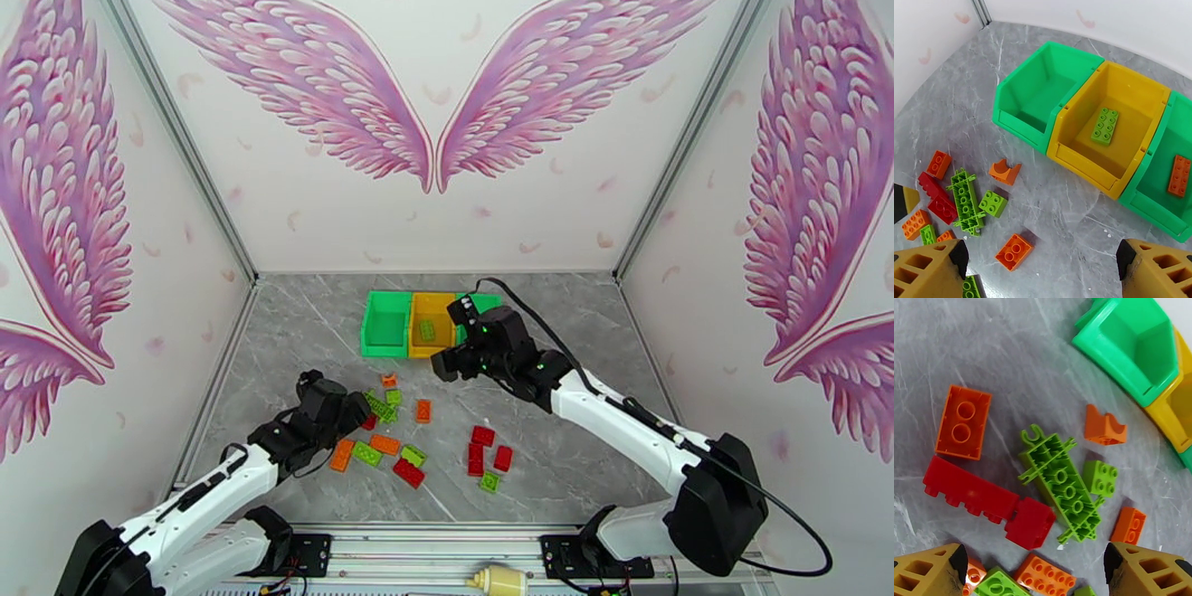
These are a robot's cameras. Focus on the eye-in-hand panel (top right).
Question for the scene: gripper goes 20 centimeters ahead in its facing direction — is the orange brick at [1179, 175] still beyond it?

no

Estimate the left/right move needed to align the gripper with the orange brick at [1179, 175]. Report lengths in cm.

right: 21.2

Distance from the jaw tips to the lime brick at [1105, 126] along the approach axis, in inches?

9.6

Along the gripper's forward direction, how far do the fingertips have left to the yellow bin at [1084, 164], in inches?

6.8

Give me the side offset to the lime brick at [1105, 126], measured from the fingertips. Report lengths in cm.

right: 10.3

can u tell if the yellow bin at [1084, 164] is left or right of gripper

right

